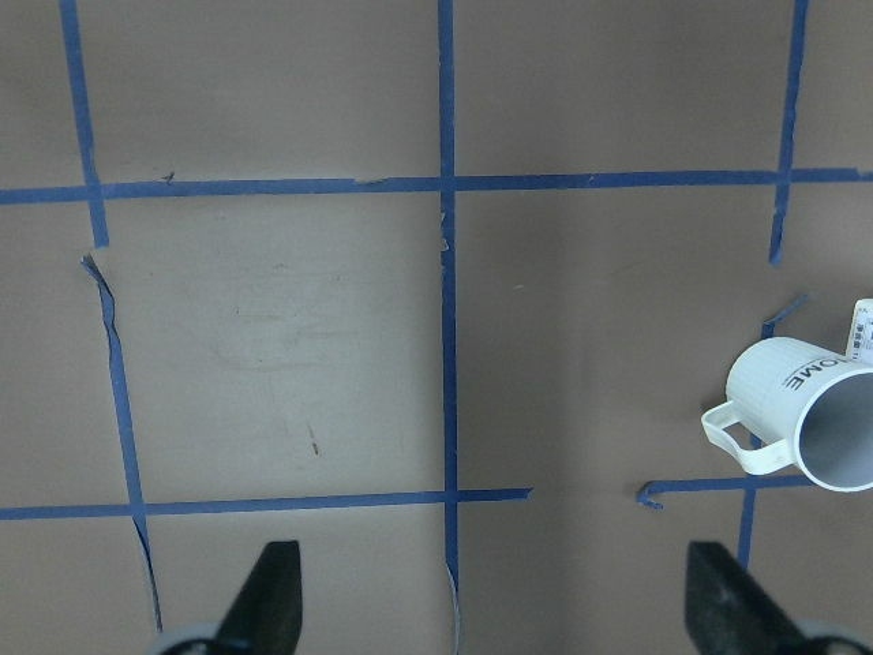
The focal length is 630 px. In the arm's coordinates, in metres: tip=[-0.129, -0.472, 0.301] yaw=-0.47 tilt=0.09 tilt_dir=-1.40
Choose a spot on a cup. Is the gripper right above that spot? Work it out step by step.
Cup: at (801, 396)
Where the gripper would land: (436, 330)
Offset right in the picture ≈ 0.223 m
Offset up in the picture ≈ -0.033 m
Picture right, in the arm's axes = (cos(yaw), sin(yaw)) = (cos(-0.47), sin(-0.47)) = (0.892, -0.453)
Picture up, in the arm's axes = (-sin(yaw), cos(yaw)) = (0.453, 0.892)
Move = offset right × picture right + offset up × picture up = 0.223 × (0.892, -0.453) + (-0.033) × (0.453, 0.892) = (0.184, -0.130) m
New position = tip + move = (-0.129, -0.472) + (0.184, -0.130) = (0.055, -0.602) m
Distance to move = √(0.184² + (-0.130)²) = 0.225 m
Lined up (within 0.02 m)? 0.225 ≥ 0.02, so no
